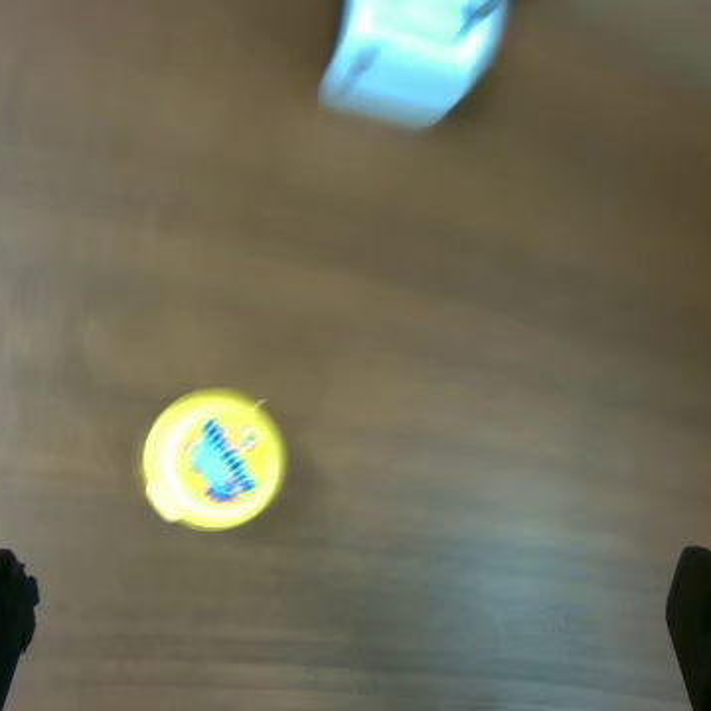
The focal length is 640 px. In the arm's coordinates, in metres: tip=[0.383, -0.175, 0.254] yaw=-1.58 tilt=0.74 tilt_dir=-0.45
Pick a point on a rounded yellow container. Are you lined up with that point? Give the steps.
Rounded yellow container: pixel (212, 461)
Spot straight below the gripper: (184, 521)
Offset right in the picture ≈ 0.009 m
Offset up in the picture ≈ 0.024 m
Picture right, in the arm's axes = (cos(yaw), sin(yaw)) = (cos(-1.58), sin(-1.58)) = (-0.009, -1.000)
Picture up, in the arm's axes = (-sin(yaw), cos(yaw)) = (1.000, -0.009)
Move = offset right · picture right + offset up · picture up = 0.009 · (-0.009, -1.000) + 0.024 · (1.000, -0.009) = (0.024, -0.009) m
Goal = tip + move = (0.383, -0.175) + (0.024, -0.009) = (0.407, -0.184) m
Distance to move = √(0.024² + (-0.009)²) = 0.026 m
Lined up (within 0.02 m)? 0.026 ≥ 0.02, so no
